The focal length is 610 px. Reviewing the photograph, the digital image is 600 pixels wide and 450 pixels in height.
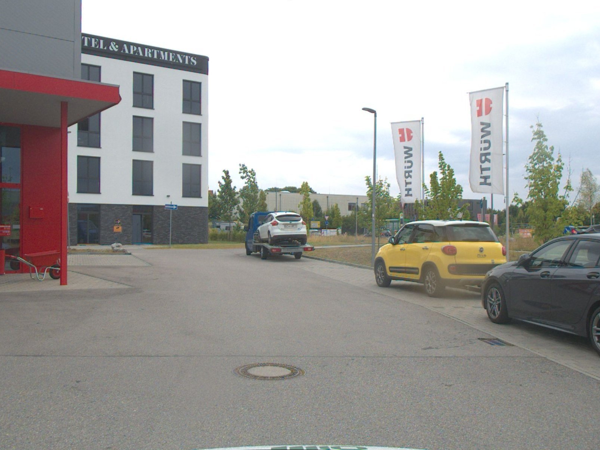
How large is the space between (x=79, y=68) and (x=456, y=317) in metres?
9.92

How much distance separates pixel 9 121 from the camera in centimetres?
1616

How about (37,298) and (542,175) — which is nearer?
(37,298)

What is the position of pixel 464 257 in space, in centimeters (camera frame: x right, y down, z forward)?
(354, 67, 1308)

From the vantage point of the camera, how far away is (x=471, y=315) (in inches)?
412

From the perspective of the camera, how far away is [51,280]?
15.0m

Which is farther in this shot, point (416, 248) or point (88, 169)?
point (88, 169)

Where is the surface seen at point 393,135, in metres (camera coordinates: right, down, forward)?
(4.73, -4.30, 30.57)

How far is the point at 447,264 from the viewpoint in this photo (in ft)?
43.0

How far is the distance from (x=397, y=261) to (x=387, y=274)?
72 cm

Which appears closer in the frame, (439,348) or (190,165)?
(439,348)

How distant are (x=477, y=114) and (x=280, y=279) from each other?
38.2ft

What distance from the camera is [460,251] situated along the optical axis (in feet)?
43.0

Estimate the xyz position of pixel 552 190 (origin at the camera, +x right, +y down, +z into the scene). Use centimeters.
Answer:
(785, -103, 1898)

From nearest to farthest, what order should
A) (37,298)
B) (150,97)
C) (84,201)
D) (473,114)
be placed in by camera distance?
(37,298) < (473,114) < (84,201) < (150,97)

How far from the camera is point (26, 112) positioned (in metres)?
15.0

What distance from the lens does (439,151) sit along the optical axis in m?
26.0

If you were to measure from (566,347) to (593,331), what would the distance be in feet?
1.32

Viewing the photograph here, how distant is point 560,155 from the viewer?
20.0 m

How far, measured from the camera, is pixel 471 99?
24147 millimetres

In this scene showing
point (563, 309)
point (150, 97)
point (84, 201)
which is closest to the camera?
point (563, 309)

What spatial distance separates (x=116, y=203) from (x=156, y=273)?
93.0 ft

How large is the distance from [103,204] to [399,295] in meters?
34.9
